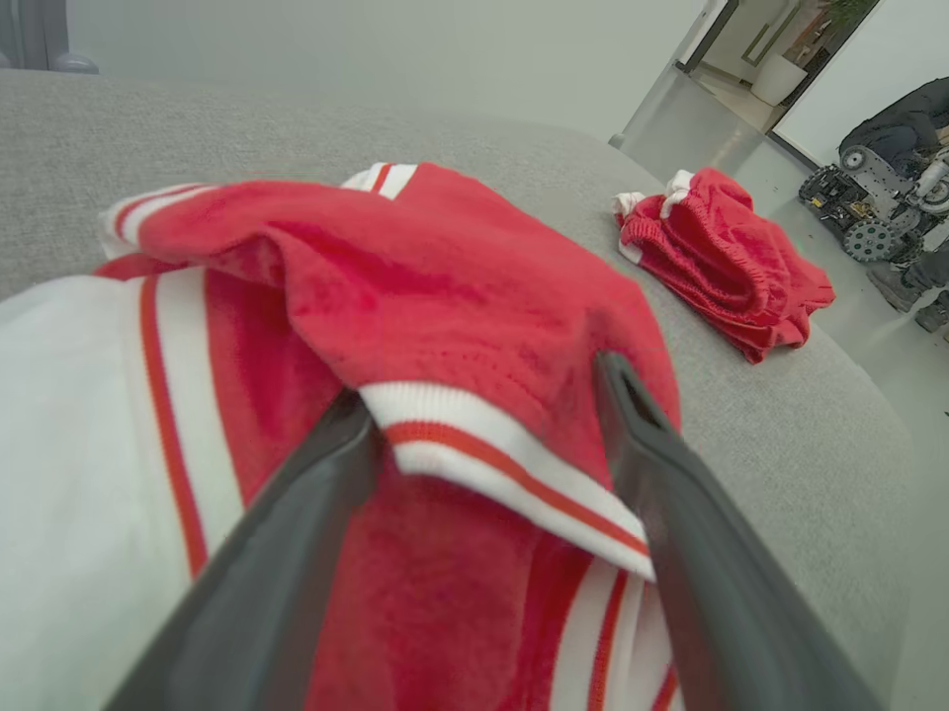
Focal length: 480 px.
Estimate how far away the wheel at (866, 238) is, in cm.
221.0
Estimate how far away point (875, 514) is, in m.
0.28
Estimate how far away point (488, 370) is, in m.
0.09
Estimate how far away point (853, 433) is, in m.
0.33
